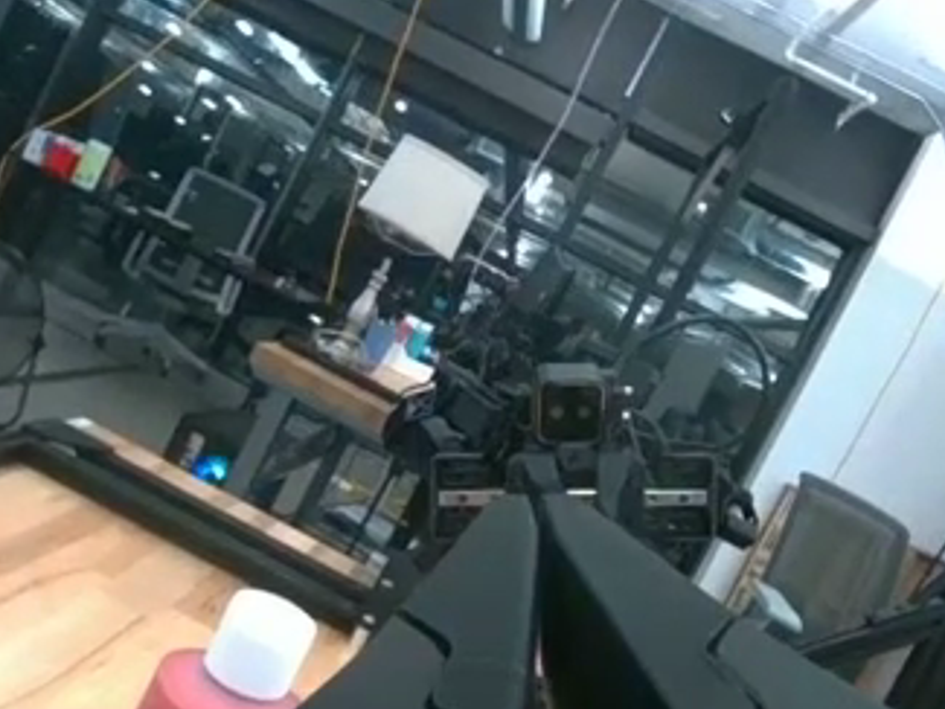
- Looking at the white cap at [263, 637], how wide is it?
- About 2.5 cm, judging by the image.
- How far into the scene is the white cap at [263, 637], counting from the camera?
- It's roughly 26.9 cm from the lens.
